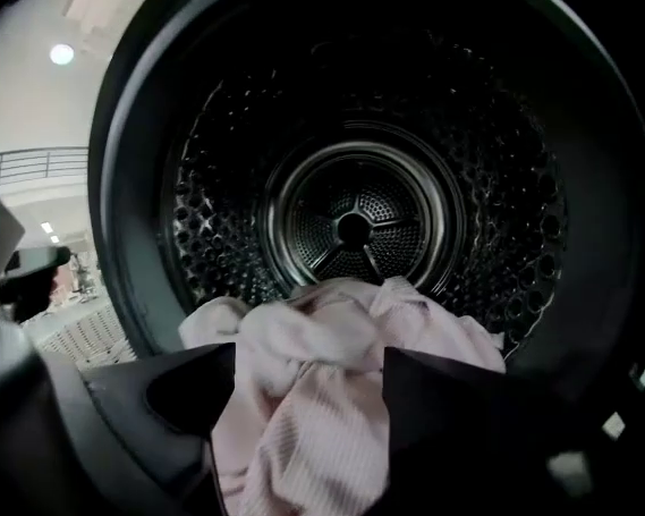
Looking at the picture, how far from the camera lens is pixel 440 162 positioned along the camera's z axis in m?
0.322

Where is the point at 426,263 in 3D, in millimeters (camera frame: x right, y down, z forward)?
(262, 13, 401)

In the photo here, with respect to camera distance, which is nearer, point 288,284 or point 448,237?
point 448,237

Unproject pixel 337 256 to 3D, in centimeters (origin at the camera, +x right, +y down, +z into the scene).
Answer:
(4.1, -0.3, 47.6)

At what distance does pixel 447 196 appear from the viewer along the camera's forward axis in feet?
1.144

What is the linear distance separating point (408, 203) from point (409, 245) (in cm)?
10.3

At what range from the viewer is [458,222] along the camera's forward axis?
1.140 feet

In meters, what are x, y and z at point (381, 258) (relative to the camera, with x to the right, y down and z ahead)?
(0.155, 0.000, 0.442)

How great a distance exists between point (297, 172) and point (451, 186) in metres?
0.379

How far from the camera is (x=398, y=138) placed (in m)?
0.332

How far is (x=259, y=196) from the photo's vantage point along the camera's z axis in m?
0.424

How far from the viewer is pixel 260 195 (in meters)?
0.424

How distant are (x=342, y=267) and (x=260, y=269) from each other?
0.762 feet

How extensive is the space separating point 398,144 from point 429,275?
318 millimetres

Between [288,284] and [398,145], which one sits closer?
[398,145]

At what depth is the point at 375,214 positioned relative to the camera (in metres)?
0.430

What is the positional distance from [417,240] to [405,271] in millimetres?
83

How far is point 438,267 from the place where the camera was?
38.7 cm

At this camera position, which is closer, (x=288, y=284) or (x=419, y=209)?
(x=419, y=209)

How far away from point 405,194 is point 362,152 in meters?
0.146

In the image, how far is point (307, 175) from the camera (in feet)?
1.416
